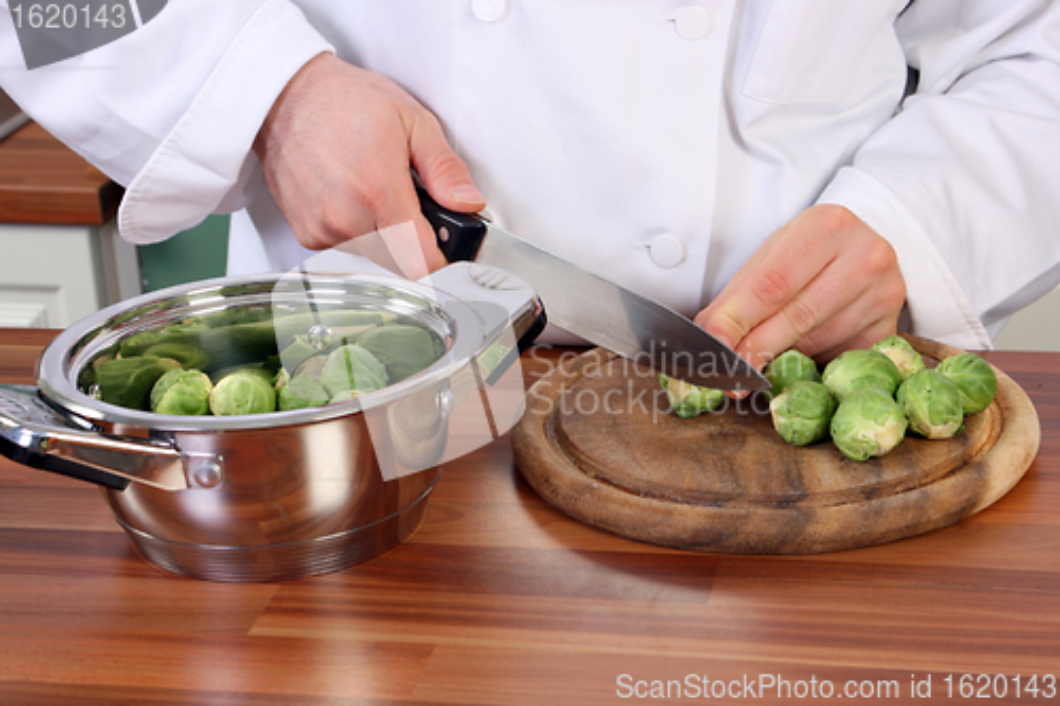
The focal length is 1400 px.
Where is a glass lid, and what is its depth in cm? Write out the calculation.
Position in the image: (259, 350)
Edge pixels: (39, 376), (480, 329)
Size in the image = sqrt((480 - 39)^2 + (376 - 329)^2) = 443 px
True size: about 21.5 cm
Distance = focal length * true size / size in the image = 1400 * 21.5 / 443 = 67.9 cm
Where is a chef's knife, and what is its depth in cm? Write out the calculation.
Position in the image: (596, 306)
Edge pixels: (422, 208), (766, 386)
Size in the image = sqrt((766 - 422)^2 + (386 - 208)^2) = 387 px
True size: about 20.5 cm
Distance = focal length * true size / size in the image = 1400 * 20.5 / 387 = 74.2 cm
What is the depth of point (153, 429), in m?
0.58
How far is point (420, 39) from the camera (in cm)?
82.8
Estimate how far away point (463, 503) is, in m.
0.69
